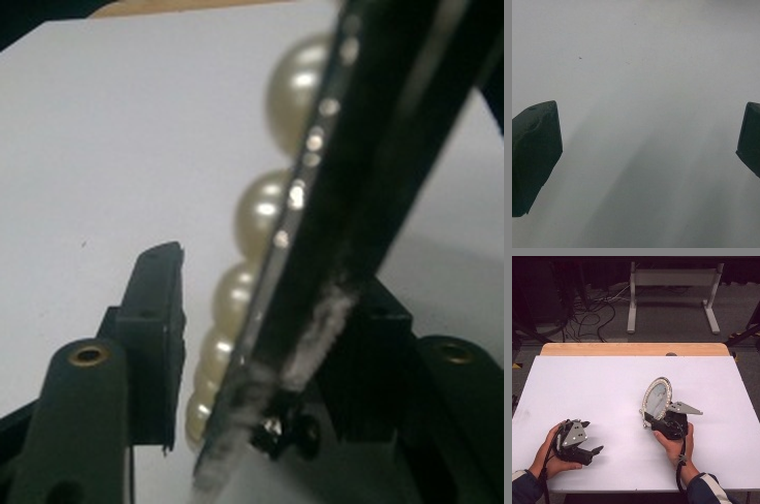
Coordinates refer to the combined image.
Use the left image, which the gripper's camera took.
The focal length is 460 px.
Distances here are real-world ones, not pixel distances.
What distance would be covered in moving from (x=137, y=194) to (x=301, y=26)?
18.5cm

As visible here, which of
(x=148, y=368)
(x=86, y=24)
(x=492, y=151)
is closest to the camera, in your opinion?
(x=148, y=368)

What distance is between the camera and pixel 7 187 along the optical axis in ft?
0.867

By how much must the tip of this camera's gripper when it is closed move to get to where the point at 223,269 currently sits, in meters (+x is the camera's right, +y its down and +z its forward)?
(-0.008, 0.001, 0.071)

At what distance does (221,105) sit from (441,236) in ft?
0.511

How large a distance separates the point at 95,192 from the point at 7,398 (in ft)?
0.390

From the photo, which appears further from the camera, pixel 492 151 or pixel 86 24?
pixel 86 24

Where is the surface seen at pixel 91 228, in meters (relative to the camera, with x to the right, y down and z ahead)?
(-0.080, -0.012, 0.220)

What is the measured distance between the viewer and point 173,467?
13.2cm

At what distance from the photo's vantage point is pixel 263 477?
0.127 meters

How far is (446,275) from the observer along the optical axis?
0.161 meters

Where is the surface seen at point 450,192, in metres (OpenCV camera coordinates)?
(0.077, -0.023, 0.187)

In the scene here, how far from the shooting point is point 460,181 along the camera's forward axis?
190mm

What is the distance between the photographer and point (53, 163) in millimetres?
273

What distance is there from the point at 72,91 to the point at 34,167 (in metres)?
0.097

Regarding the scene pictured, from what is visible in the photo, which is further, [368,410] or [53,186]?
[53,186]

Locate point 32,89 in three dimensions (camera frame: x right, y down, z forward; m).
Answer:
(-0.185, -0.138, 0.366)

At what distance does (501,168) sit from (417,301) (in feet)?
0.242

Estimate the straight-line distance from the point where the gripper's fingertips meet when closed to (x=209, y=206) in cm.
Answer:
10.4

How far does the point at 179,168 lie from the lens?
0.779 feet

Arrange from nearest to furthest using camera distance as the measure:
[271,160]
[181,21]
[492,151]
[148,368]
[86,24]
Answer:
[148,368]
[492,151]
[271,160]
[181,21]
[86,24]

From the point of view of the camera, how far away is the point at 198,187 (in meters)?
0.223

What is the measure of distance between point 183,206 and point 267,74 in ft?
0.401

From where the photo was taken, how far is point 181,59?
13.18 inches

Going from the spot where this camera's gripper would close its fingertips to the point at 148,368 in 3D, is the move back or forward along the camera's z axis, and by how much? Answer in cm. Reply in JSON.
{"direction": "back", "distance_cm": 4.1}

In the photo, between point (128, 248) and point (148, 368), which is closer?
point (148, 368)

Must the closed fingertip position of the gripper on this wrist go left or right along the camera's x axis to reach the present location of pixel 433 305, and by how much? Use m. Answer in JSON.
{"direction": "right", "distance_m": 0.062}
